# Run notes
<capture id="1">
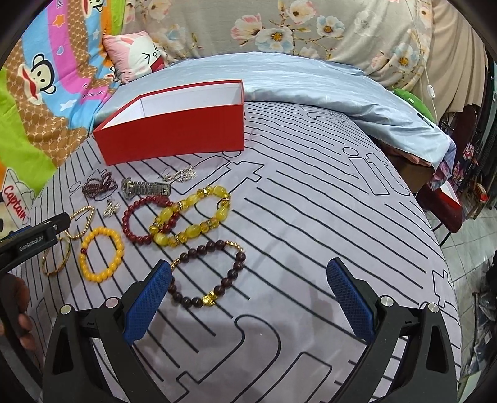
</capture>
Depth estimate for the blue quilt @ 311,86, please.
Looks like 416 mm.
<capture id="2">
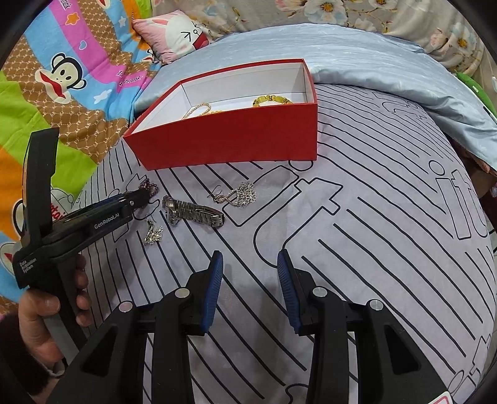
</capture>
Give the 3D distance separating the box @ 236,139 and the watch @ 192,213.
Around 82 mm, point to point.
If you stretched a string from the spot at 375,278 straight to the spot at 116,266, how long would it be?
It's about 249 mm.
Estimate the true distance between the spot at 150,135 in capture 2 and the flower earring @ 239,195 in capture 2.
About 125 mm apart.
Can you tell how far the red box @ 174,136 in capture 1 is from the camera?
Estimated at 224 mm.
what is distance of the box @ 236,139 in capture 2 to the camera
The depth is 181 mm.
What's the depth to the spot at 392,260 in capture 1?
Estimated at 139 mm.
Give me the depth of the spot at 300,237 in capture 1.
161 mm.
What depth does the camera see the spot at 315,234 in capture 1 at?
162 mm from the camera.
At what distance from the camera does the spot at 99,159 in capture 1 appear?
Roughly 262 mm from the viewpoint.
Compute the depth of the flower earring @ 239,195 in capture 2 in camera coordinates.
Roughly 182 mm.
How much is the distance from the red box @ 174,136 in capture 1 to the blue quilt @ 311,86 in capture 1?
Just about 395 mm.
